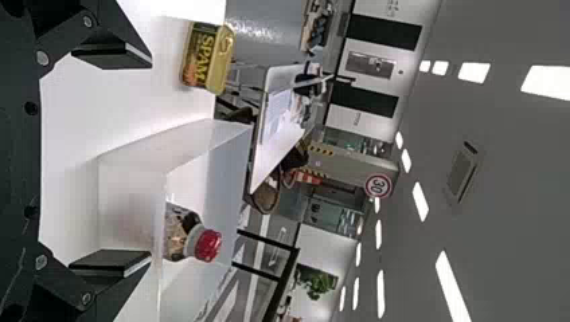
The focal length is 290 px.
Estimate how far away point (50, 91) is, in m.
0.255
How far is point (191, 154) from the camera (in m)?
0.354
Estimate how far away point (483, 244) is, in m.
3.126
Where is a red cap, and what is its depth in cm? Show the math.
Location: (209, 244)
Endpoints: (202, 259), (215, 231)
Size in the image = sqrt((215 - 202)^2 + (259 - 231)^2) = 31 px
Actual size ≈ 3.5 cm
Distance from the camera = focal length * actual size / size in the image = 290 * 3.5 / 31 = 32.7 cm
